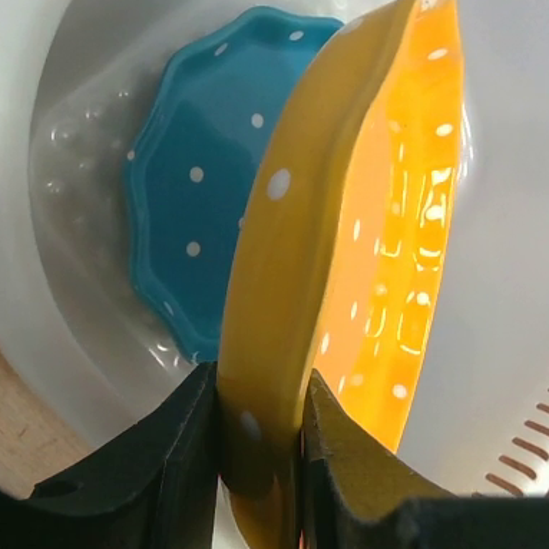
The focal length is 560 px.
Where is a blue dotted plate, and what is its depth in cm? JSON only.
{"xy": [204, 182], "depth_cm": 27.5}
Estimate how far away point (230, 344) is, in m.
0.115
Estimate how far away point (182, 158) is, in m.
0.264
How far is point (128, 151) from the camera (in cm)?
26.1
